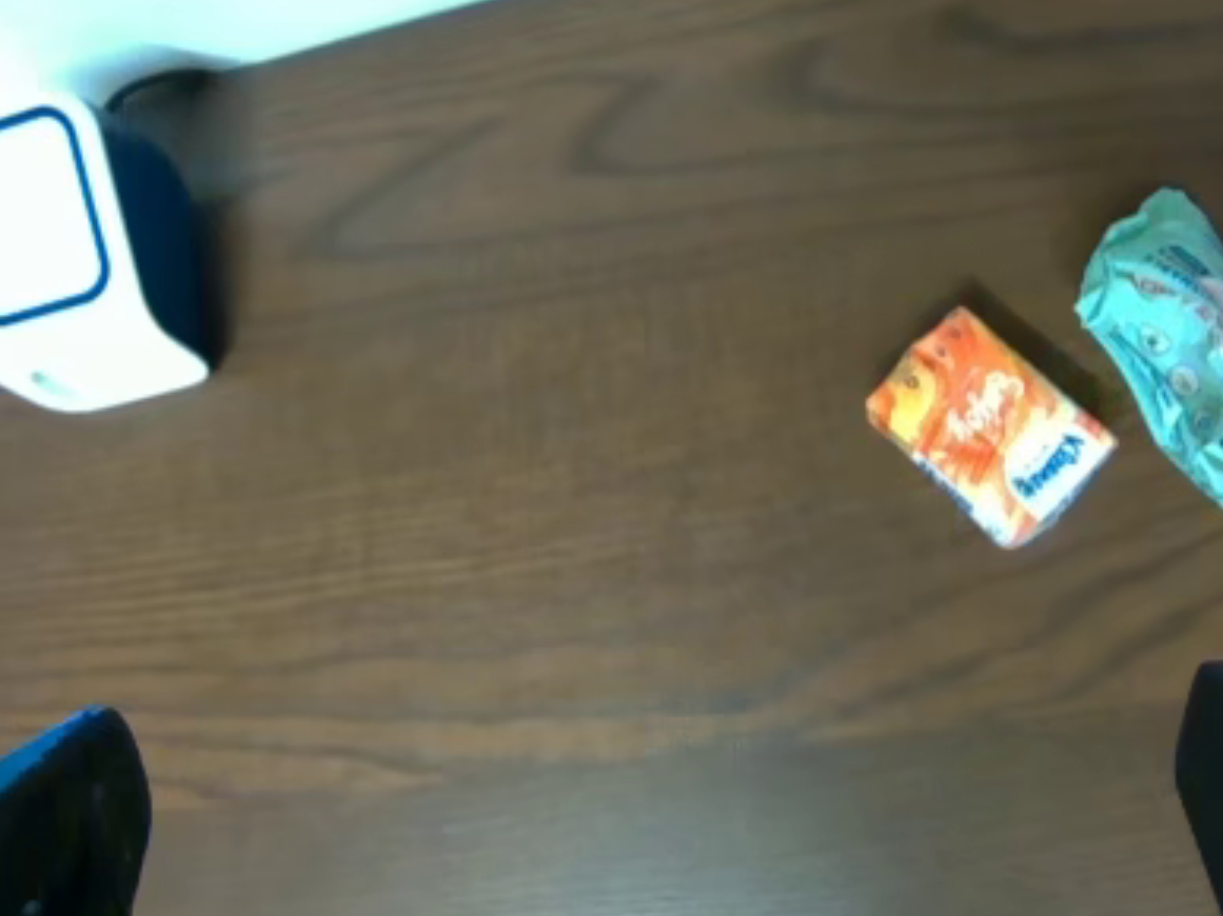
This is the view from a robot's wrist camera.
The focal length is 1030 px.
Question: Is the orange snack packet narrow enough for a parallel gripper with a 2 cm stroke? Format: JSON
Answer: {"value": false}

Question: In which direction, left or right, would the orange snack packet need to slide to be horizontally centred in this wrist-camera image? Format: JSON
Answer: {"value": "left"}

